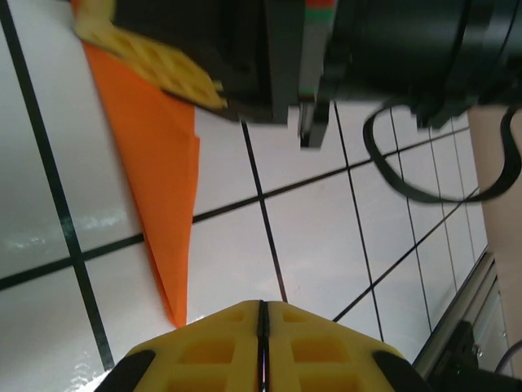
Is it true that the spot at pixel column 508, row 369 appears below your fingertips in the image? yes
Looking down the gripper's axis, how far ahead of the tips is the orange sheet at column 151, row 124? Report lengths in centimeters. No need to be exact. 7
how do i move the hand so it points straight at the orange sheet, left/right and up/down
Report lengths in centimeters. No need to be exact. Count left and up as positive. [5, 4]
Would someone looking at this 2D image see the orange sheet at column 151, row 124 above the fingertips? yes
